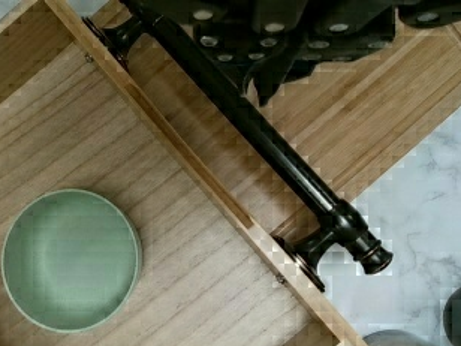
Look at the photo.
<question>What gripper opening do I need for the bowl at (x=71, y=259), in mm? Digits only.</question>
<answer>117</answer>
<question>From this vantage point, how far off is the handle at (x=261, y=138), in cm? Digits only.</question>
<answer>36.1</answer>
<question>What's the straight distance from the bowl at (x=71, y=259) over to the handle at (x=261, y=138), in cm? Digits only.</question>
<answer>20.0</answer>
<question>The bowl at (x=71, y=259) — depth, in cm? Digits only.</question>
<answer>41.8</answer>
